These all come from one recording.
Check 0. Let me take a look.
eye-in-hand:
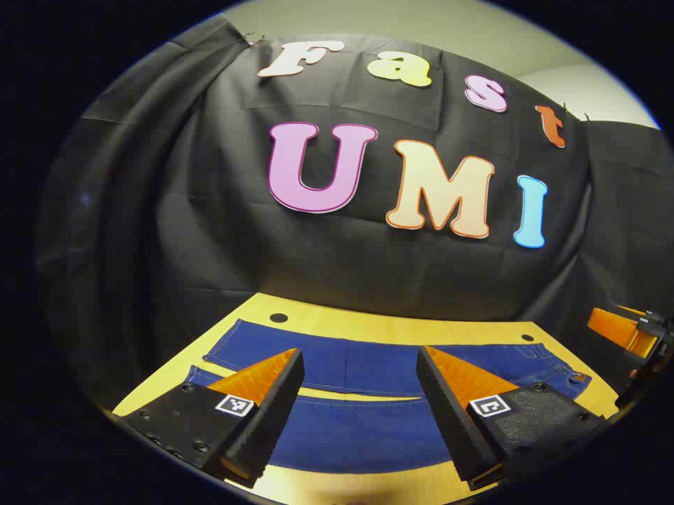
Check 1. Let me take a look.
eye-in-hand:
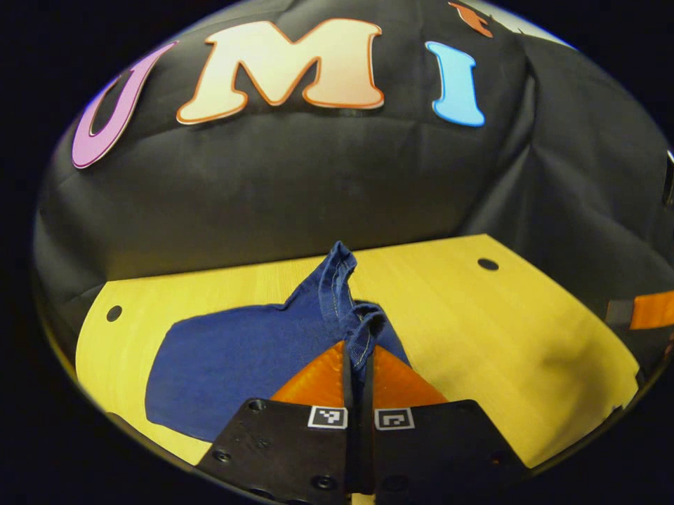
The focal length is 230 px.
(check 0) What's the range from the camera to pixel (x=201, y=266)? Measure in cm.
Around 68.4cm.
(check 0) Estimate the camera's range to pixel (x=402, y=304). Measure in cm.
It's roughly 67.7cm from the lens.
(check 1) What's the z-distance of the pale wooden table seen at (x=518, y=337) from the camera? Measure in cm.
Roughly 22.2cm from the viewpoint.
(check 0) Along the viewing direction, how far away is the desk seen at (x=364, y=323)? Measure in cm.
Roughly 64.1cm from the viewpoint.
